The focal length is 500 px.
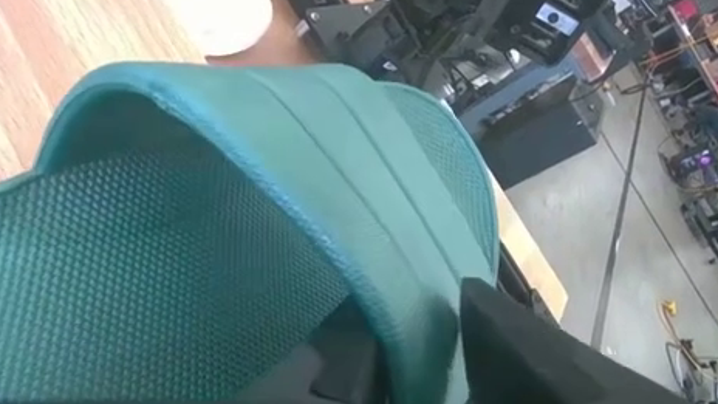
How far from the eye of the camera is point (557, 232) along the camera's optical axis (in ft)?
9.257

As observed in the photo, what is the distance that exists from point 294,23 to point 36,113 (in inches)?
15.73

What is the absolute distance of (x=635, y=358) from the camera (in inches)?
112.47

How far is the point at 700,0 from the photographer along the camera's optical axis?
467.3 centimetres

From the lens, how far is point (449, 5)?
34.1 centimetres

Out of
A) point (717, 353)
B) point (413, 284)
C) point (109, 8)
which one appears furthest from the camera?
point (717, 353)

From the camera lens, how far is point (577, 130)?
213.1cm

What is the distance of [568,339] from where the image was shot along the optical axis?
0.250ft

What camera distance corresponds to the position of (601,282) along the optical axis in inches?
116.45

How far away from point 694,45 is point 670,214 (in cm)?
167.9

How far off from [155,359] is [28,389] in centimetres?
2.4

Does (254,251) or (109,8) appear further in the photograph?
(109,8)

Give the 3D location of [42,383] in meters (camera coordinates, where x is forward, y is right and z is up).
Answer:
(0.100, -0.063, -0.036)

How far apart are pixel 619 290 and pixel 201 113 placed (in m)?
3.479

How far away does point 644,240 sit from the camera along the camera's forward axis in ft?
12.408

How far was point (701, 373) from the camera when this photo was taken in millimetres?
3342

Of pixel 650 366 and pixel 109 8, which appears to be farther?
pixel 650 366

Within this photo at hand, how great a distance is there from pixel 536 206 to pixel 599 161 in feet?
4.646

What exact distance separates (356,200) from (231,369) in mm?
57

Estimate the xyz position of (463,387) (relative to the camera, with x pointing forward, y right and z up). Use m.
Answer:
(0.102, 0.022, -0.038)

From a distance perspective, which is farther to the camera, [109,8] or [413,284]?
[109,8]

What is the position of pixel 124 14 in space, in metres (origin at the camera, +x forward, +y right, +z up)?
(0.182, -0.083, 0.066)

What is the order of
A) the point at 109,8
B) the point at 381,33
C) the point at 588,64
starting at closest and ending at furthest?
the point at 109,8
the point at 381,33
the point at 588,64
